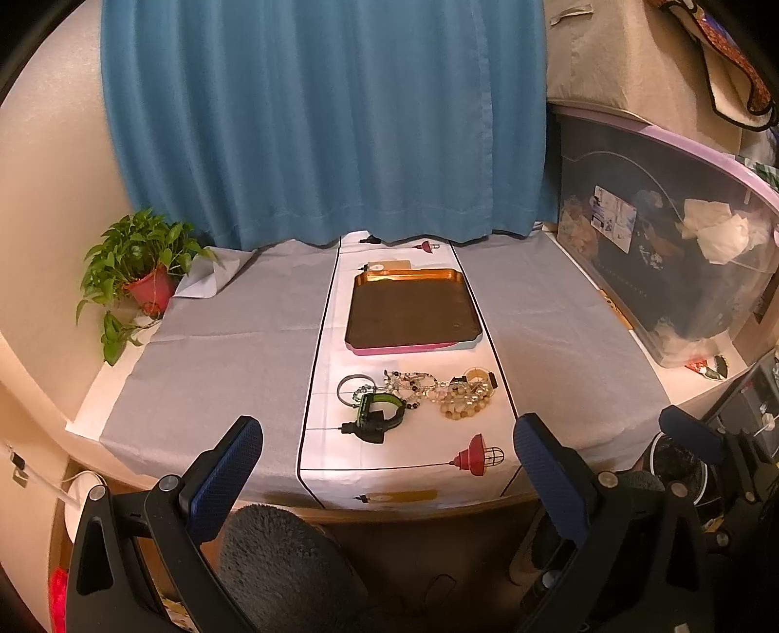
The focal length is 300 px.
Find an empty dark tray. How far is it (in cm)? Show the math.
Position in the image: (412, 312)
Edge pixels: (349, 311), (477, 311)
Size in the image = 477 - 349 = 128 px
True size ≈ 26.6 cm
Depth = focal length × true size / size in the image = 300 × 26.6 / 128 = 62.3 cm
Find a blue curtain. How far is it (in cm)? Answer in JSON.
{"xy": [322, 122], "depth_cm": 62.2}
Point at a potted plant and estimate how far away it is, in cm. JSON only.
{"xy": [141, 275], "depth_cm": 60.6}
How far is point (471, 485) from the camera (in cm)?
40.4
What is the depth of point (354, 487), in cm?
39.1
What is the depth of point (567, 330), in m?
0.54
